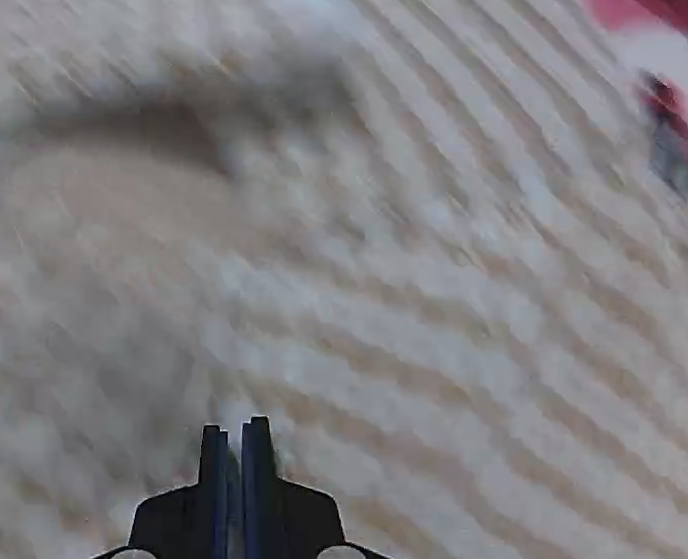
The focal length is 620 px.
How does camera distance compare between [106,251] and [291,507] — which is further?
[106,251]

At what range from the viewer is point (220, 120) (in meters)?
0.166

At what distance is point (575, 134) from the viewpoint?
18.2cm

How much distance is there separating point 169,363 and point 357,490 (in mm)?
51

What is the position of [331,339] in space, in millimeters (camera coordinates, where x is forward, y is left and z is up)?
(145, 3, -14)

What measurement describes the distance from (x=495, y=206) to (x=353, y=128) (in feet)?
0.149

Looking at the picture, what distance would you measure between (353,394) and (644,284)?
9.7 cm

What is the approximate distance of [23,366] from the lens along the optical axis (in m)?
0.127

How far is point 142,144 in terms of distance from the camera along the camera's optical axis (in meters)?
0.160

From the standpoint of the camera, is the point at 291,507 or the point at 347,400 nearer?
the point at 291,507

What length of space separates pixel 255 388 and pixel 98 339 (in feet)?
0.124

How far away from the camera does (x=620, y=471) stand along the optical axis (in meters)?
0.144

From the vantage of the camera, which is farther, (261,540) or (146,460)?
(146,460)

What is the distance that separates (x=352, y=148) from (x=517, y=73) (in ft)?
0.198

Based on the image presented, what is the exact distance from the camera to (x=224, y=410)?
0.434ft

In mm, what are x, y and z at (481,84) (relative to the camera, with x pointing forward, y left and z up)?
(178, -43, 58)

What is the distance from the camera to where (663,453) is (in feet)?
0.490

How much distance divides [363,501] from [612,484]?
67 millimetres

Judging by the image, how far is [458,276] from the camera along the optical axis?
0.160 metres

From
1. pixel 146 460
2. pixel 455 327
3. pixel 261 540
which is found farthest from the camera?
pixel 455 327

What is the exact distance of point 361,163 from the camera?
16.8 centimetres

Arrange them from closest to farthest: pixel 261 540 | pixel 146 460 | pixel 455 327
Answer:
pixel 261 540
pixel 146 460
pixel 455 327

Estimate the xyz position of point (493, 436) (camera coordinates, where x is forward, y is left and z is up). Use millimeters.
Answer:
(141, -36, -37)
